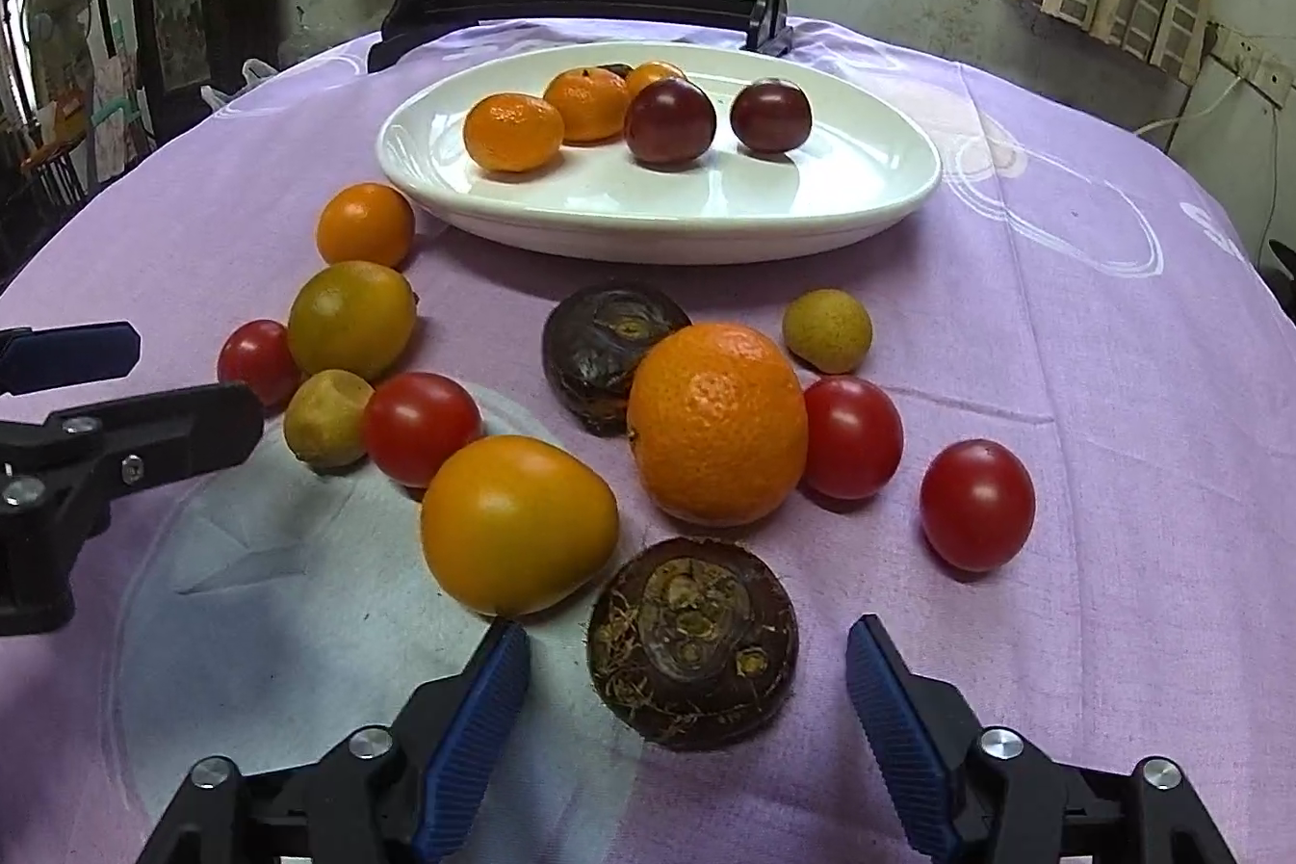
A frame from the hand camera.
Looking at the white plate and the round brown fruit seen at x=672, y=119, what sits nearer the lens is the round brown fruit.
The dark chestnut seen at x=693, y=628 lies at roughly 4.2 in from the camera.
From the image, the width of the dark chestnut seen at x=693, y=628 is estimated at 1.6 in.
